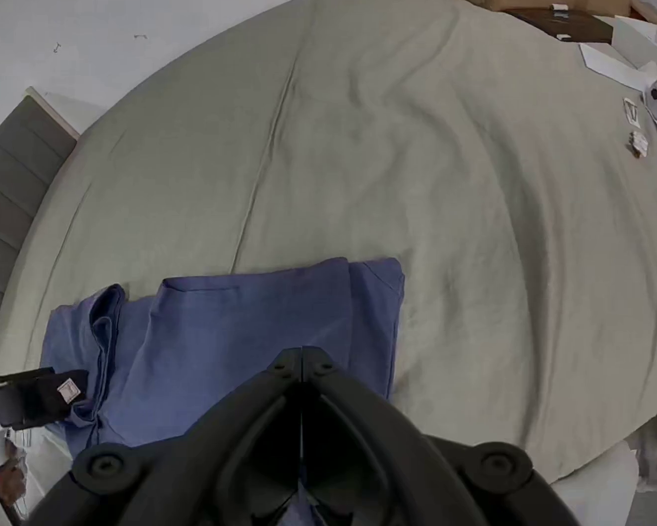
1. Please report the distance between the lens and the spot at pixel (249, 289). (Unit: centimetres) Tell me briefly.
That's 20.8 cm.
2. Please report the distance between the lens and the spot at pixel (319, 216). (Unit: centimetres) Tell me briefly.
That's 23.0 cm.
3. Please report the distance between the lens and the spot at pixel (502, 63). (Unit: centimetres) Tell me briefly.
That's 24.9 cm.
4. Please report the distance between the lens and the spot at pixel (443, 313). (Unit: centimetres) Tell me briefly.
That's 17.1 cm.
5. Please report the distance between the lens and the spot at pixel (89, 81). (Unit: centimetres) Tell me briefly.
That's 69.6 cm.
6. Please report the distance between the lens and the spot at pixel (429, 125). (Unit: centimetres) Tell me briefly.
That's 23.8 cm.
7. Estimate the camera's range to the spot at pixel (419, 281). (Unit: centimetres) Tell me briefly.
The spot at pixel (419, 281) sits about 18.4 cm away.
